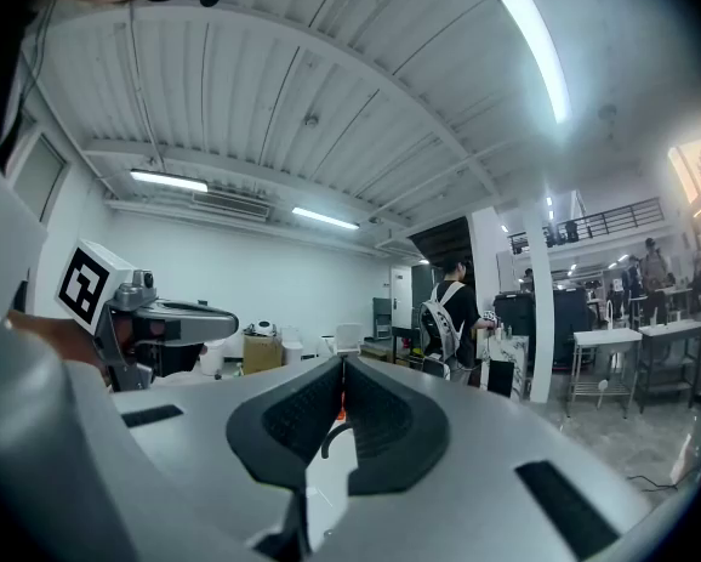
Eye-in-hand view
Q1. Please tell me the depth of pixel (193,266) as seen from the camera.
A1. 2.839 m.

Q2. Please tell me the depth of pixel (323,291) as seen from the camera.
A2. 4.154 m.

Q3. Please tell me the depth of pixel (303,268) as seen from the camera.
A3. 3.963 m.

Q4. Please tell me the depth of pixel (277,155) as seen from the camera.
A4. 1.870 m.

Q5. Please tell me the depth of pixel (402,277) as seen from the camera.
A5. 5.463 m.

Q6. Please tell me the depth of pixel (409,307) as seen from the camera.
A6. 5.508 m.

